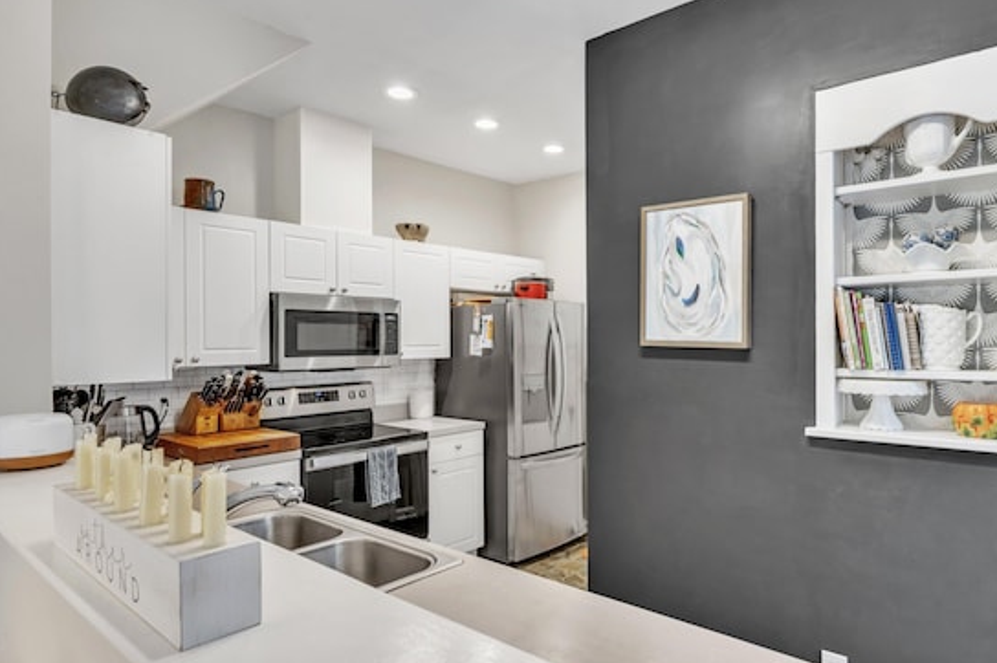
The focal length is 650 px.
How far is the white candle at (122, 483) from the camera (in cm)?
96.0
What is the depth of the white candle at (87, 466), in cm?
106.6
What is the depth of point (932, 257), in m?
1.961
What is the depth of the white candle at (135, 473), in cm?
96.5
